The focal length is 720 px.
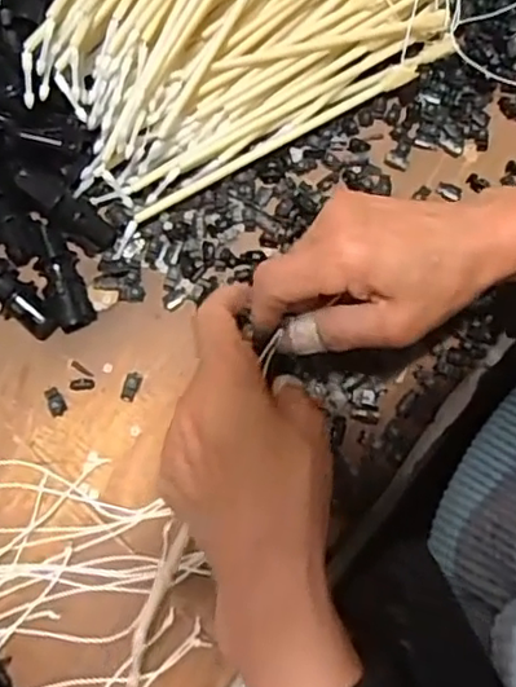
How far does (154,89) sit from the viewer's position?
41.2cm

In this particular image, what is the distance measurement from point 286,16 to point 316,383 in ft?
0.743

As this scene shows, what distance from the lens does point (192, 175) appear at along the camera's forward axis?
44.1 cm

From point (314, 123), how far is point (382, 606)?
0.270 m

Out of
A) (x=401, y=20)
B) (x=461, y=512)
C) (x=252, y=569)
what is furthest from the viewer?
(x=401, y=20)

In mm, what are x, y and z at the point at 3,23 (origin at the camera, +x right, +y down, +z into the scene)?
(-147, -182, 383)

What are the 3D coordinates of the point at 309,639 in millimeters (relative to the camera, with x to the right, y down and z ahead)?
(18, 96, 284)

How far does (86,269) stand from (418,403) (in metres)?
0.210

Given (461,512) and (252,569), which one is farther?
(461,512)

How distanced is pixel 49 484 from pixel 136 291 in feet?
0.366

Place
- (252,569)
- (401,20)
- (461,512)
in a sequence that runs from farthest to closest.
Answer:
(401,20) → (461,512) → (252,569)

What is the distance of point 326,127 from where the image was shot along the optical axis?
0.443m

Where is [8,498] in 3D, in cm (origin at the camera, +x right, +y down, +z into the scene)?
(-13.3, 7.6, 42.2)

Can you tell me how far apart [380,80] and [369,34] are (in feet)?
0.102

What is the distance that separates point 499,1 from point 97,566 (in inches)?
16.50

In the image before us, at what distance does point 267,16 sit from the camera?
1.387 ft

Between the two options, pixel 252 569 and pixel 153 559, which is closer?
pixel 252 569

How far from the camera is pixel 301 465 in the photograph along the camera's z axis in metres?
0.302

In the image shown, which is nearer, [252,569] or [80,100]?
[252,569]

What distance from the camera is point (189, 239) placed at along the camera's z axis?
1.441 ft

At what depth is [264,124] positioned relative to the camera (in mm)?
438

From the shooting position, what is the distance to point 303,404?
340mm

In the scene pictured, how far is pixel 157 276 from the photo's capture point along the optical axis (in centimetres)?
43.8
